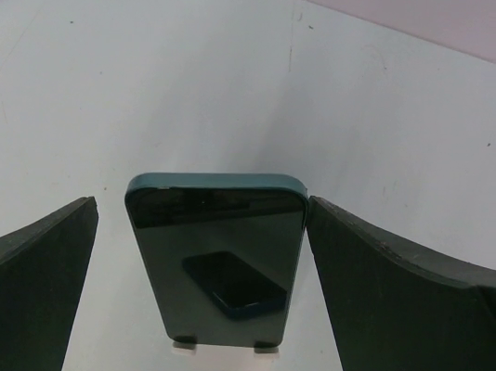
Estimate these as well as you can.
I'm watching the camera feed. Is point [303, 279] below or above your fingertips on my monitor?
In the photo, point [303, 279] is below the fingertips.
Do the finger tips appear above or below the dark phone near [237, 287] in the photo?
In the photo, the finger tips are above the dark phone near [237, 287].
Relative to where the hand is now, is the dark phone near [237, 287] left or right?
Looks like right.
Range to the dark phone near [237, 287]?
17.1 cm from the camera.
